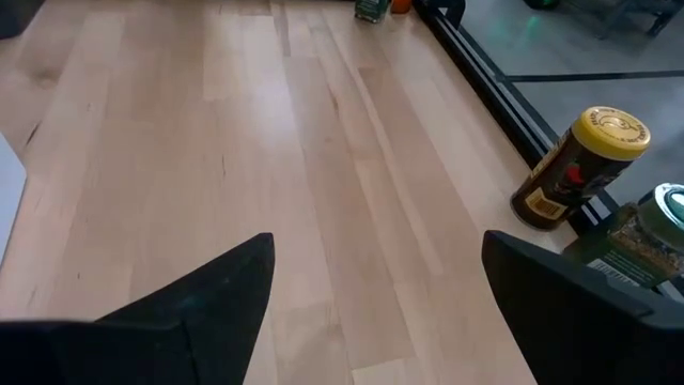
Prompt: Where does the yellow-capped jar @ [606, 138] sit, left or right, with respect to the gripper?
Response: right

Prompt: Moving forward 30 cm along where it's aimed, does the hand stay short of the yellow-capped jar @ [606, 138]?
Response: no

